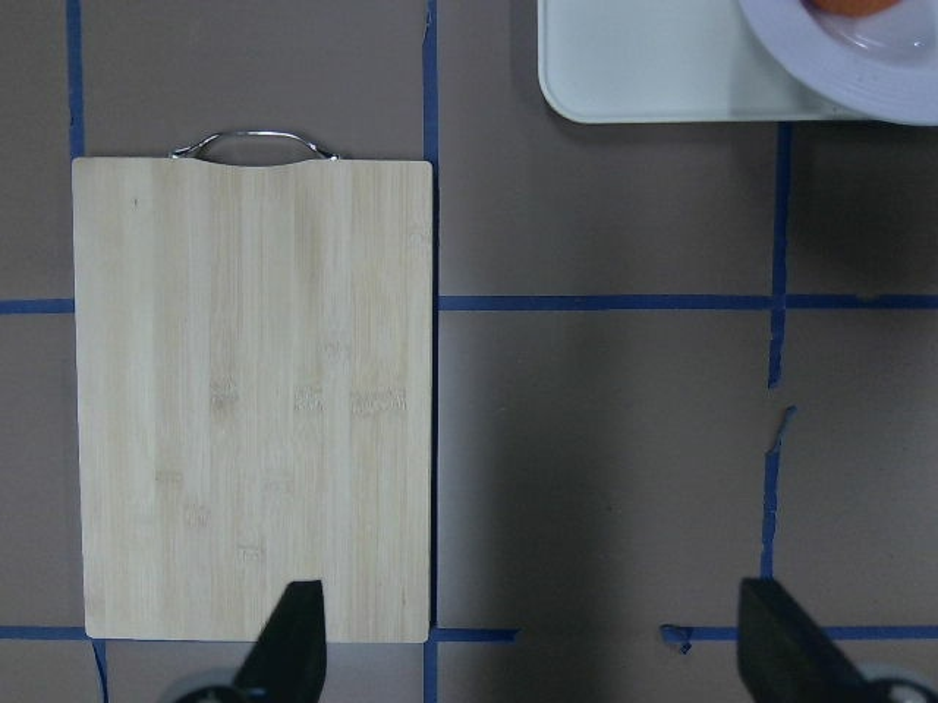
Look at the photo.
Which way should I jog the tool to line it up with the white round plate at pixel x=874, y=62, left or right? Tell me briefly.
Looks like right.
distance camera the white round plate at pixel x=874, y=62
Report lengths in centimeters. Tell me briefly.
Close to 42.7 centimeters.
